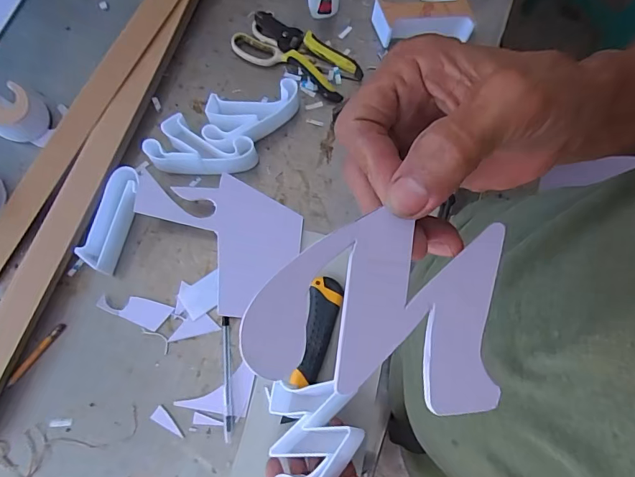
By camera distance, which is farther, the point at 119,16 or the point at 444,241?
the point at 119,16

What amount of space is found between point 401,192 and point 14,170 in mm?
597

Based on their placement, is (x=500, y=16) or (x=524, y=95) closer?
(x=524, y=95)

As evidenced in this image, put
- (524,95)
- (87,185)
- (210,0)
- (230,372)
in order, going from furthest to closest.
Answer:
(210,0), (87,185), (230,372), (524,95)

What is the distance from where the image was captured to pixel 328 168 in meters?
0.569

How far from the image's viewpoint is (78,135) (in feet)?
1.806

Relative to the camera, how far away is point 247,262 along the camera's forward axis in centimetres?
52.4

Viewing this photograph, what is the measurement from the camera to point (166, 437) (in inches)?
18.73

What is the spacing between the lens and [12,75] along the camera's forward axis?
57.9 centimetres

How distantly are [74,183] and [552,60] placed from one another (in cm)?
55.6

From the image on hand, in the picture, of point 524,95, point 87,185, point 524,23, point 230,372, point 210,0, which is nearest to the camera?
point 524,95

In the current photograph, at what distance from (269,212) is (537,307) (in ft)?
1.123

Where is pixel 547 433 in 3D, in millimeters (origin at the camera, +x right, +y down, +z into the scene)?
(138, 117, 254)

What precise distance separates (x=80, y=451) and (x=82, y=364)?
0.308 ft

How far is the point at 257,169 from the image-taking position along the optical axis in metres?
0.572

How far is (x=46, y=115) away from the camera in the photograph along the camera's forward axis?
59.0cm

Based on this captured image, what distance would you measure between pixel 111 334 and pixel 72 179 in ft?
0.680

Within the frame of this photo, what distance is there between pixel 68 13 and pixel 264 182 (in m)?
0.398

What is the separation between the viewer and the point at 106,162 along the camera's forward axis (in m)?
0.561

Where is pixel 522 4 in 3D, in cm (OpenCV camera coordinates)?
(73.6, -83.9, 151.5)

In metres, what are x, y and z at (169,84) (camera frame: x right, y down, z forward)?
(-0.211, -0.220, 0.604)

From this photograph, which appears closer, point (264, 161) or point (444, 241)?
point (444, 241)

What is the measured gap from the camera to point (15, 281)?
0.523 m
